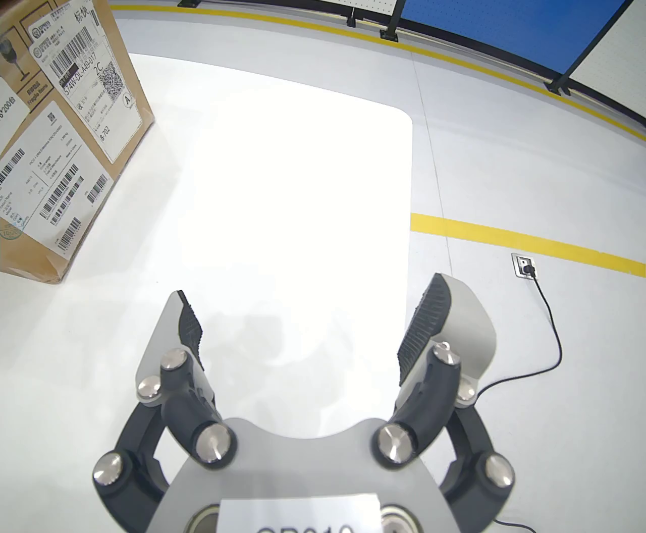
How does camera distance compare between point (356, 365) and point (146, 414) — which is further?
point (356, 365)

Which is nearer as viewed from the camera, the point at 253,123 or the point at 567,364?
the point at 253,123

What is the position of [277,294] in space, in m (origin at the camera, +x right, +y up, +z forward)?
(-0.038, -0.030, 0.238)

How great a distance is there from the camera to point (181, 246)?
24.4 centimetres

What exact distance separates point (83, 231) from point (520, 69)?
2.760 m

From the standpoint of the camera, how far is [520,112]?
1.503 meters

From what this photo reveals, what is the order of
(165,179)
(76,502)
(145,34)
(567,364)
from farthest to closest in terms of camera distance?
(145,34) > (567,364) > (165,179) > (76,502)

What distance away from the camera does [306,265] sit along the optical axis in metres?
0.253

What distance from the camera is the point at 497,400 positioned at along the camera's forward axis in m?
0.741

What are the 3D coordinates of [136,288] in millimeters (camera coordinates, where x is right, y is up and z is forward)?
(-168, -23, 223)

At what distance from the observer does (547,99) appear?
64.55 inches

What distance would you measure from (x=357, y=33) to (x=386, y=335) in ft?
7.340

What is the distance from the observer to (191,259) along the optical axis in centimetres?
24.0

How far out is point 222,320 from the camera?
0.222 m

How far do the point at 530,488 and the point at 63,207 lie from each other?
1.211 meters

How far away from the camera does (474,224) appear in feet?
3.400

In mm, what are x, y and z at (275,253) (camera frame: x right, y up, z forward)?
(-42, 10, 254)

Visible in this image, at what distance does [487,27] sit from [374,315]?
8.026 feet

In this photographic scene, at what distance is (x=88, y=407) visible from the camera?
18.3 centimetres

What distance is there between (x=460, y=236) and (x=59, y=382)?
1165 millimetres

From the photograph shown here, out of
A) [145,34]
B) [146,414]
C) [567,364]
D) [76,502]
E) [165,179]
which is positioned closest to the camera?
[146,414]

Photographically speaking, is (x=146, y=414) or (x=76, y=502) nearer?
(x=146, y=414)

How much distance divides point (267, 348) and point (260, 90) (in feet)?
1.191
